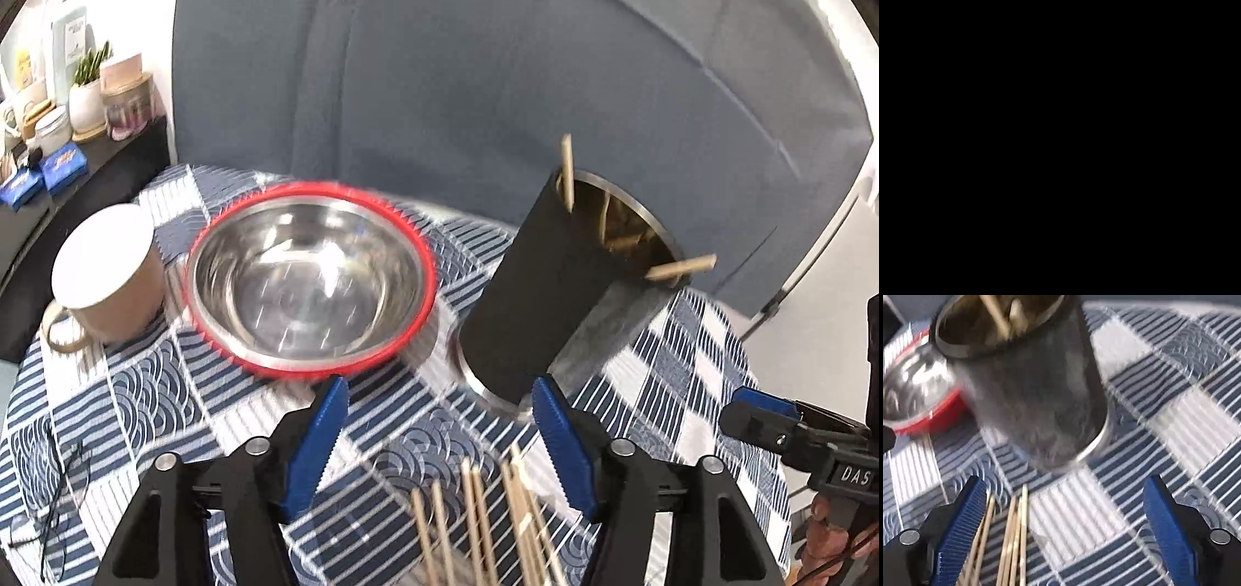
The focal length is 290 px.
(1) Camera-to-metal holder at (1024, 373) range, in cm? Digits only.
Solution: 16.2
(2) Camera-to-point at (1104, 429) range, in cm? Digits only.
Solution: 27.8
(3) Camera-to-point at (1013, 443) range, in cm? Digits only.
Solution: 24.5
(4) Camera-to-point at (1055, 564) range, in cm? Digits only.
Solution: 23.6
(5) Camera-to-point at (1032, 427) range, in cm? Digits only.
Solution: 21.0
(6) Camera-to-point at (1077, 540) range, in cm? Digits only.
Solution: 24.2
